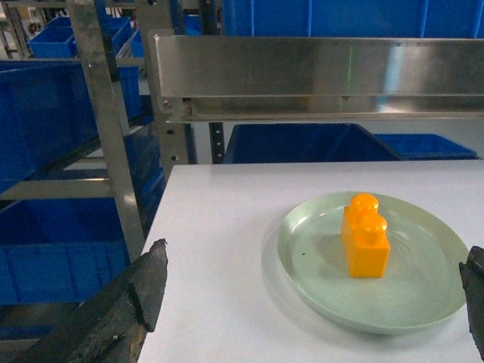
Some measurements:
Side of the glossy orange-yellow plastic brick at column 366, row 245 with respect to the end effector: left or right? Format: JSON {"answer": "right"}
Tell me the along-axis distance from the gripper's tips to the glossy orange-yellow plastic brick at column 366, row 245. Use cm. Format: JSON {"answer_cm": 16.7}
